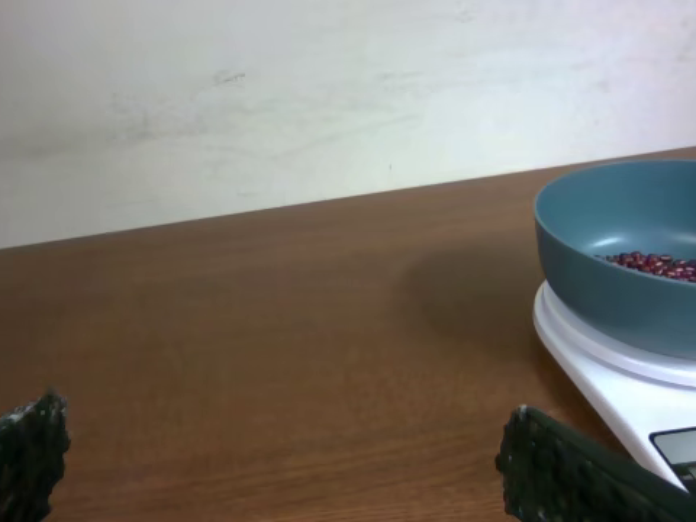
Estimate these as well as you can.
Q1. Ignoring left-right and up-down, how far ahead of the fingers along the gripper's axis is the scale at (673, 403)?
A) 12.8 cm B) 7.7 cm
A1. A)

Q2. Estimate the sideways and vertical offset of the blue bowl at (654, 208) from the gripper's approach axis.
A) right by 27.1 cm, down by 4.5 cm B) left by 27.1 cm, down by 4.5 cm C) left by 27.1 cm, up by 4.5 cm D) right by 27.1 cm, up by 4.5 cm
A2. A)

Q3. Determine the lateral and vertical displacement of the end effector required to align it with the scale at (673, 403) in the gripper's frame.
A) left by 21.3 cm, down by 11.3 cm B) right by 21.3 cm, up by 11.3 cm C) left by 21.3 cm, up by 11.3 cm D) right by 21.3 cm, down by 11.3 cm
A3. D)

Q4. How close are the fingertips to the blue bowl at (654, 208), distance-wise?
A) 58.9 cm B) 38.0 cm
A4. B)

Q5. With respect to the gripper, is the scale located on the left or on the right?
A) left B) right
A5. B)

